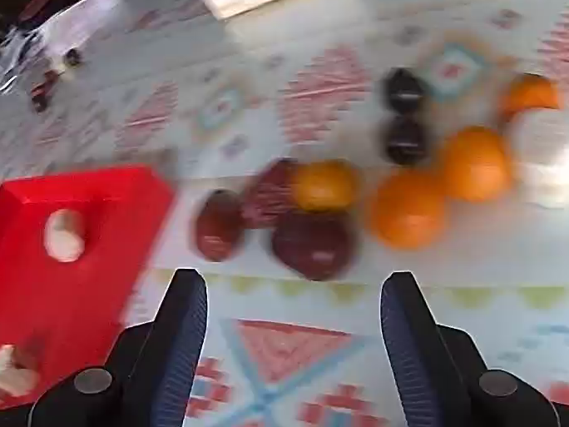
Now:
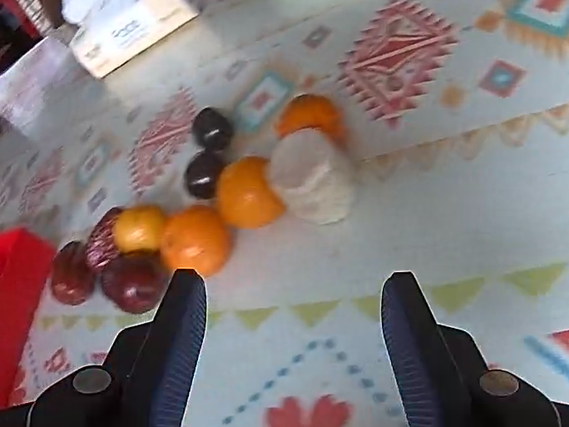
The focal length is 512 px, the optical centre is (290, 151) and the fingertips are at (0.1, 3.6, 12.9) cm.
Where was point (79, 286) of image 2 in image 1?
[229, 241]
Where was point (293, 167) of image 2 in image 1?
[545, 144]
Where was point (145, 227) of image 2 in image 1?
[333, 185]
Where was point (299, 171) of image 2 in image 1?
[549, 149]
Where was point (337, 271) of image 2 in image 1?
out of view
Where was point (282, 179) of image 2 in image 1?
[530, 155]
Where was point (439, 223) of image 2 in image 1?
out of view
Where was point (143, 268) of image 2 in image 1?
[330, 230]
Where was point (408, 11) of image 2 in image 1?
out of view
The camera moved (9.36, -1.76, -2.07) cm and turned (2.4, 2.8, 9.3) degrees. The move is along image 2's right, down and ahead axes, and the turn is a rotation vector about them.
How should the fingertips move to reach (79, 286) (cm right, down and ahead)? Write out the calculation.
In image 1: (229, 241)
Lens distortion: too large to triangulate
Depth by eye ≈ 28.9 cm
Right of the camera ≈ -13.0 cm
Down from the camera ≈ 8.4 cm
From the fingertips = (right, down, depth) − fingertips = (-13.0, 8.4, 28.9) − (0.1, 3.6, 12.9) = (-13.1, 4.8, 16.0) cm
Would closing now pinch that exact spot? no
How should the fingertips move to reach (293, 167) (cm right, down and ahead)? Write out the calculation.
In image 1: (545, 144)
Lens distortion: too large to triangulate
Depth by eye ≈ 22.3 cm
Right of the camera = (x − centre x) × depth ÷ focal length = (293 − 290) × 22.3 ÷ 512 = 0.1 cm
Down from the camera = (y − centre y) × depth ÷ focal length = (167 − 151) × 22.3 ÷ 512 = 0.7 cm
From the fingertips = (right, down, depth) − fingertips = (0.1, 0.7, 22.3) − (0.1, 3.6, 12.9) = (0.0, -2.9, 9.4) cm
Would closing now pinch that exact spot? no
